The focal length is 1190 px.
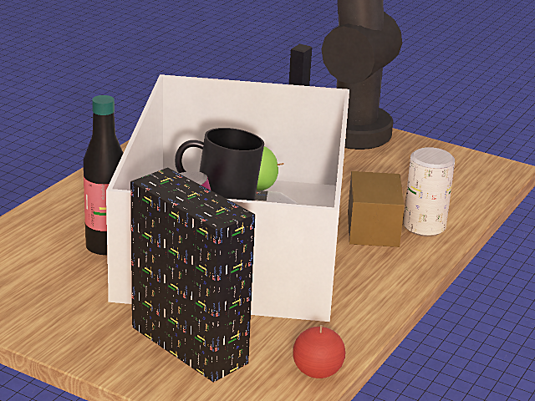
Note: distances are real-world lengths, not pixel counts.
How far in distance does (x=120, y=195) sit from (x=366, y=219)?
1.325ft

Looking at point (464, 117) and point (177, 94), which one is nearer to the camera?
point (177, 94)

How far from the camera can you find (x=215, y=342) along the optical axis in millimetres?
1440

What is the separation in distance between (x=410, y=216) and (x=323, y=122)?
21.3cm

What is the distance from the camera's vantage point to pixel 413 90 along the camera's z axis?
13.453 ft

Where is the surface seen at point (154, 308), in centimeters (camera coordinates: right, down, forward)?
(-14.3, 13.7, 151.2)

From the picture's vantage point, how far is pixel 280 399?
1.444 m

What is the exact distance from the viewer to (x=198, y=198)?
1430mm

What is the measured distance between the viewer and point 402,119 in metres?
3.885

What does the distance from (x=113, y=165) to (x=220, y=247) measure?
340mm

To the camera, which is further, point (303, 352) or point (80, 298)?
point (80, 298)

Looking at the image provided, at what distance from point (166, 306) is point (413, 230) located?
18.96 inches

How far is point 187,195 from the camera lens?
1.437 meters

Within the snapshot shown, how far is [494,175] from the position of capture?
2.009m

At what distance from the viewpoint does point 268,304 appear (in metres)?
1.593

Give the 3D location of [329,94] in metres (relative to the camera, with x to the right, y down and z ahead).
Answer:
(0.097, -0.165, 1.869)

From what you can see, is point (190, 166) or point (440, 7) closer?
point (190, 166)
